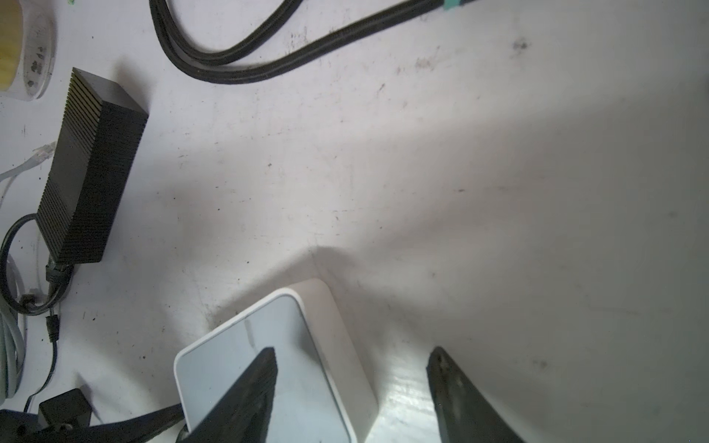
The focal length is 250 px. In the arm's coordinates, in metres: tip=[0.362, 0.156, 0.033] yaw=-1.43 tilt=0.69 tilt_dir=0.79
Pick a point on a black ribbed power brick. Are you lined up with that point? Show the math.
Black ribbed power brick: pixel (104, 120)
Spot straight below the gripper: (373, 338)
Gap right in the picture ~ -0.198 m
Gap up in the picture ~ 0.122 m
Picture right, in the arm's axes = (cos(yaw), sin(yaw)) = (cos(-1.43), sin(-1.43)) = (0.140, -0.990)
Picture up, in the arm's axes = (-sin(yaw), cos(yaw)) = (0.990, 0.140)
Move = gap right * picture right + gap up * picture up = -0.198 * (0.140, -0.990) + 0.122 * (0.990, 0.140) = (0.093, 0.213) m
New position = tip + move = (0.362, 0.156) + (0.093, 0.213) = (0.455, 0.369) m
Length of the move = sqrt(0.093**2 + 0.213**2) = 0.232 m
Lined up (within 0.02 m)? 0.232 >= 0.02, so no
